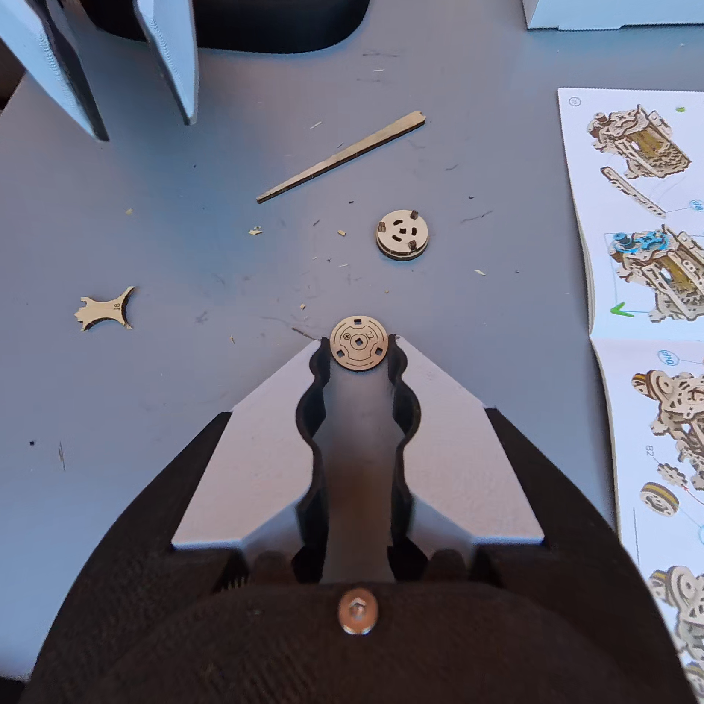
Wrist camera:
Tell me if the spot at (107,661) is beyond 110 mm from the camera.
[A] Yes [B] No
B
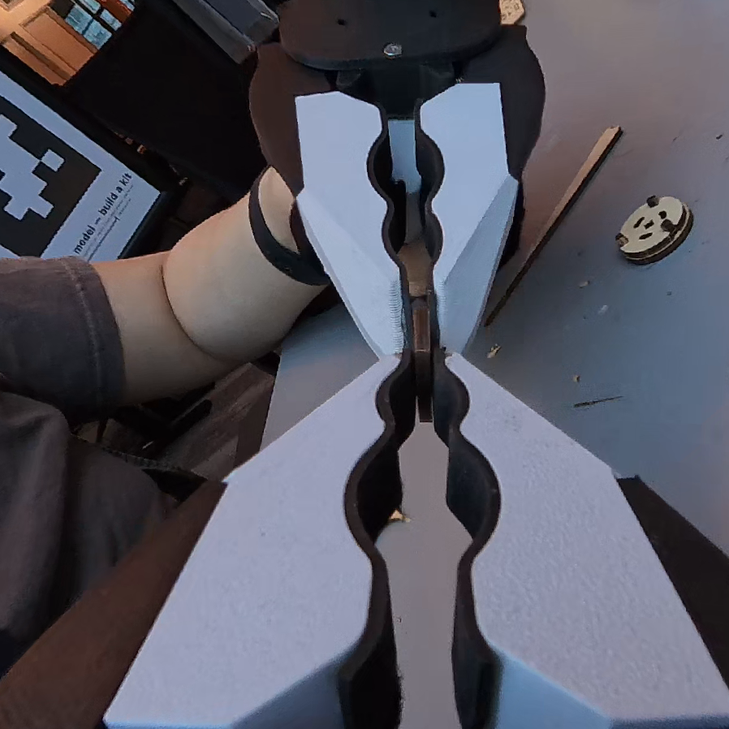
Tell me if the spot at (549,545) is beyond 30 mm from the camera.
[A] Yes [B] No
A
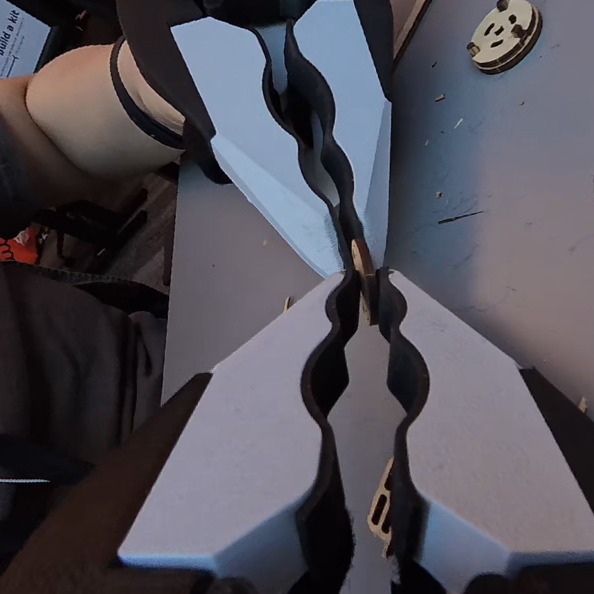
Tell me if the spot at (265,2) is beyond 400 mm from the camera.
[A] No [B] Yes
A
